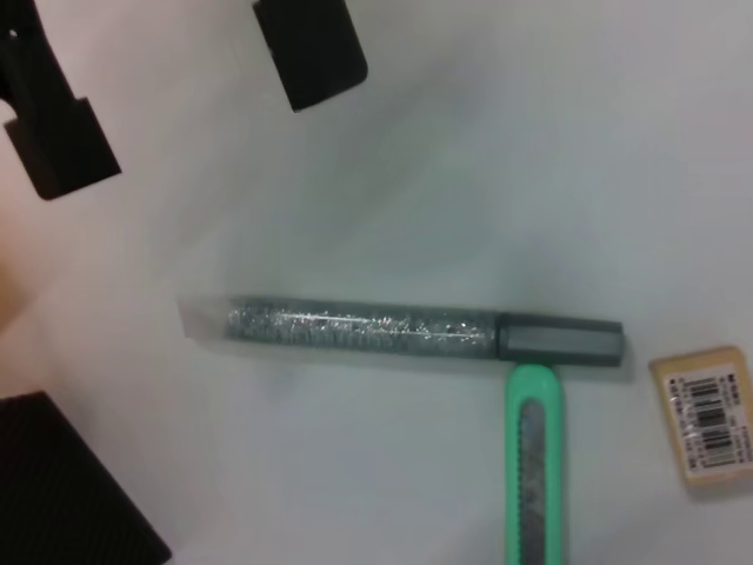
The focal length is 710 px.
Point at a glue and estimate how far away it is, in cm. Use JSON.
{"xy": [400, 330], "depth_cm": 20.4}
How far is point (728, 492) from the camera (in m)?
0.193
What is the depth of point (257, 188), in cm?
22.8
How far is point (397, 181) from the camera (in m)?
0.216
